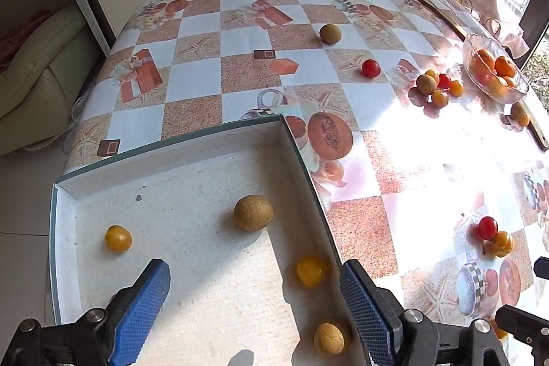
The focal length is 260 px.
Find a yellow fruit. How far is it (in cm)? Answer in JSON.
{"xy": [311, 268], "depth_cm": 16.6}
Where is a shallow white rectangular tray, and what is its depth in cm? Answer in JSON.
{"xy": [229, 362], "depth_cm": 15.5}
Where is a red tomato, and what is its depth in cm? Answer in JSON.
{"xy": [370, 68], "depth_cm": 24.7}
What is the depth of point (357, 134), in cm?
22.8
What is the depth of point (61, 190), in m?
0.192
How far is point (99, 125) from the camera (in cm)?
25.1
